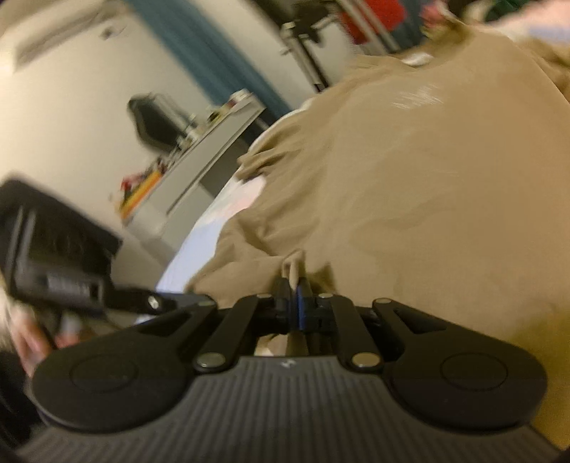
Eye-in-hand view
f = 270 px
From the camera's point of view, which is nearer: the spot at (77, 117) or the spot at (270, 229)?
The spot at (270, 229).
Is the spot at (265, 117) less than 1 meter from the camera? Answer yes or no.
No.
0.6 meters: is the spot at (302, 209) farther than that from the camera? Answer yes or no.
No.
